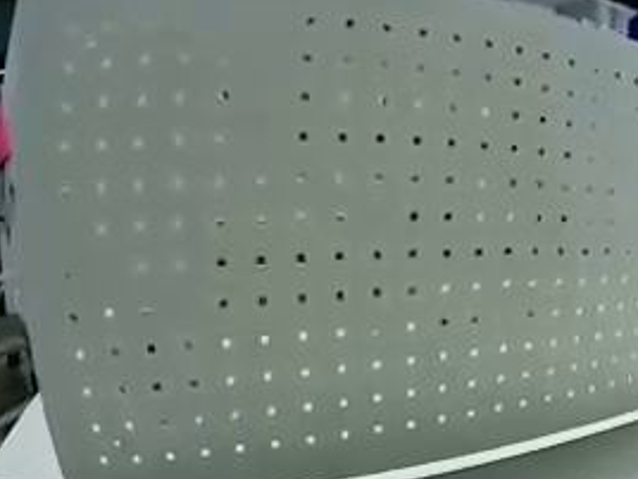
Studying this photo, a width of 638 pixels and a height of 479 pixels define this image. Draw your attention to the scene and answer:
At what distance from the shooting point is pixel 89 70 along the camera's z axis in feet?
0.935

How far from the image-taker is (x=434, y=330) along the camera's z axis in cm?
35.0

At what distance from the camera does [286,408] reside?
335 mm

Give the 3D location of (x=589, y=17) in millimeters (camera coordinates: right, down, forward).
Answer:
(1478, -1382, 2476)

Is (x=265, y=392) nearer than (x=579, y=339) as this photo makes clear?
Yes

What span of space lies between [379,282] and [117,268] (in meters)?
0.175

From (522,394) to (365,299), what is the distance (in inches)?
6.42

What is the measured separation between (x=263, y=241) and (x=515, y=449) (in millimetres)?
278

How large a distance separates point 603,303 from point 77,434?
1.424 feet

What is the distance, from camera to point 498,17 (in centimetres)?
33.1

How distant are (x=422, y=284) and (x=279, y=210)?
11.2cm

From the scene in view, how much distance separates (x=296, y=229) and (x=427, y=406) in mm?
164

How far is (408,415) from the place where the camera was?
0.355 meters

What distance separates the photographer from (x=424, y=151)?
333mm

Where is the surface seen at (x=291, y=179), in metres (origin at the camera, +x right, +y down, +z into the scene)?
(-0.018, -0.037, 0.319)

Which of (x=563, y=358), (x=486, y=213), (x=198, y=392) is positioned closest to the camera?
(x=198, y=392)

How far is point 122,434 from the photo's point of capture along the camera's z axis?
31.3 cm

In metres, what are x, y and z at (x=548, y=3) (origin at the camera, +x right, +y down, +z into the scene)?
(1.442, -1.689, 2.954)

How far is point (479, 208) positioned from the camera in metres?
0.346

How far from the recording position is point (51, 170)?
0.288 meters

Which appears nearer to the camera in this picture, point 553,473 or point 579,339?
point 553,473

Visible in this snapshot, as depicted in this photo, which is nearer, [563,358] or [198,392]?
[198,392]

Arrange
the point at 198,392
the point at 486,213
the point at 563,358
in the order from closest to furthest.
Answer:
1. the point at 198,392
2. the point at 486,213
3. the point at 563,358
